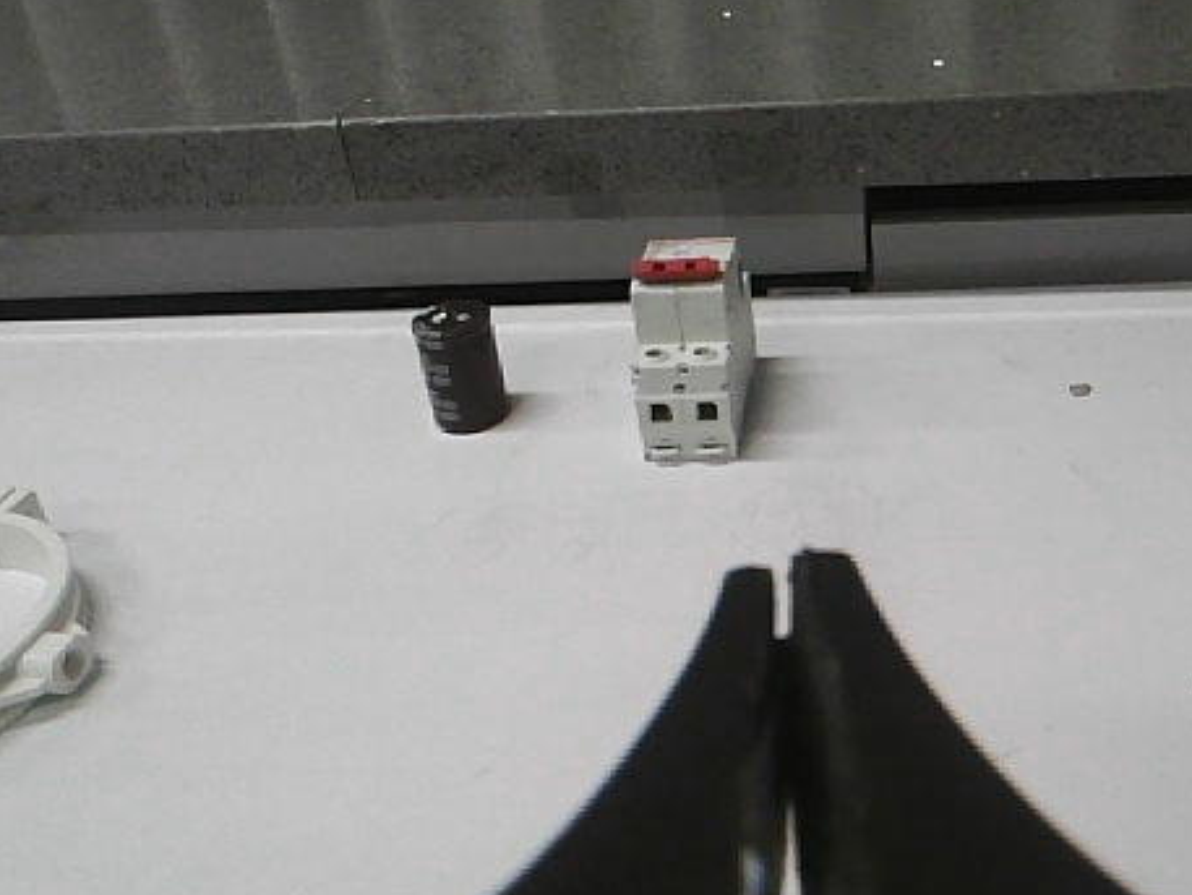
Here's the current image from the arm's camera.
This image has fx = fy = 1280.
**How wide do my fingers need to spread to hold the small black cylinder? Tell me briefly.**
That'd be about 0.026 m.

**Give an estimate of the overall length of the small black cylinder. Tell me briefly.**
Maybe 0.051 m.

